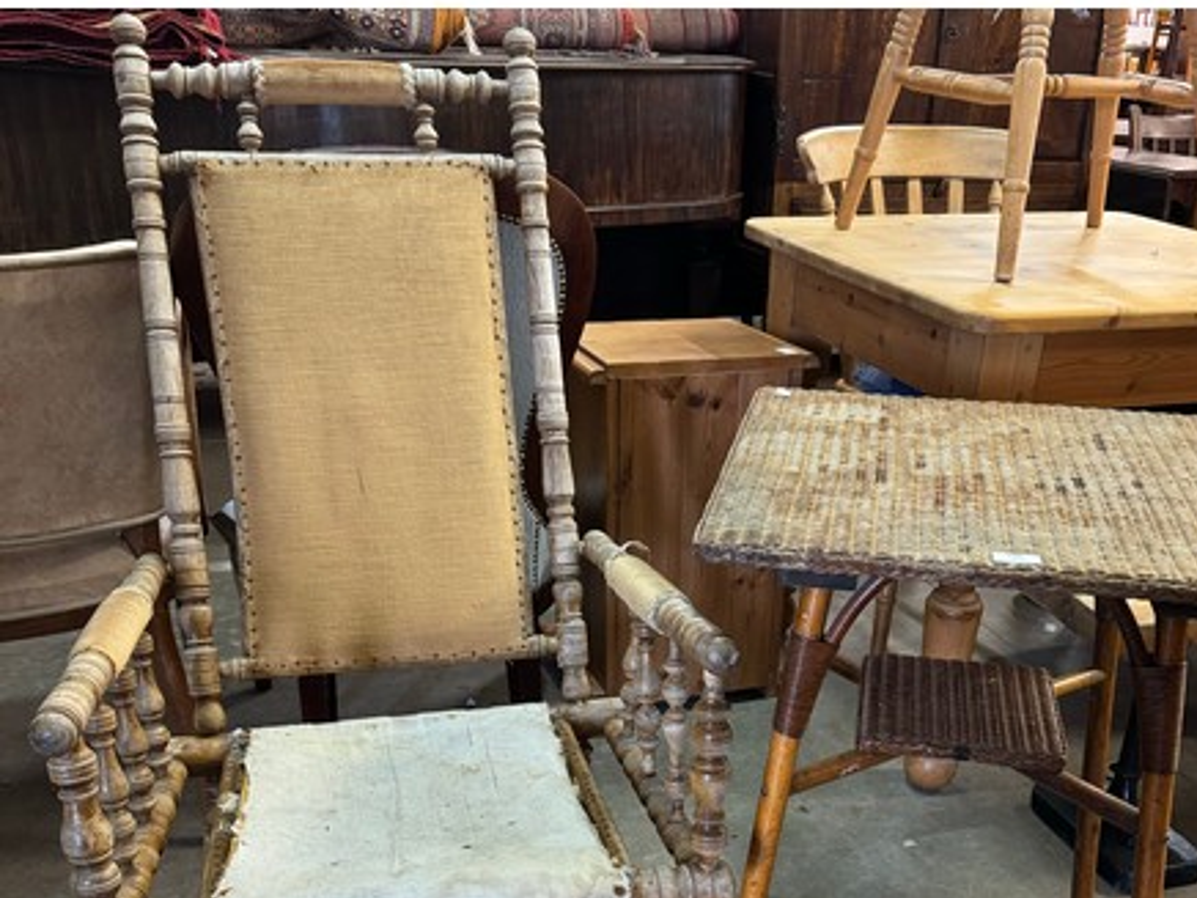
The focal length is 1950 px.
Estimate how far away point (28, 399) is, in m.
2.330
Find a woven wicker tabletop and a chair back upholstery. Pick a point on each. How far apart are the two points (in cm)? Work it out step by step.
Woven wicker tabletop: at (1008, 501), depth ≈ 188.5 cm
Chair back upholstery: at (358, 385), depth ≈ 213.0 cm
Gap across the image ≈ 68.8 cm
Depth gap = 213.0 − 188.5 = 24.5 cm
Total distance = √(gap across the image² + depth gap²) = √(68.8² + 24.5²) = 73.0 cm
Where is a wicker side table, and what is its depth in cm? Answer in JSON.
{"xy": [997, 539], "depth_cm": 179.3}
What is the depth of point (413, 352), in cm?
214.2
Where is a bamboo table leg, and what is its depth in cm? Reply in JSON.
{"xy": [1146, 871], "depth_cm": 195.5}
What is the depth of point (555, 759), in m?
2.025
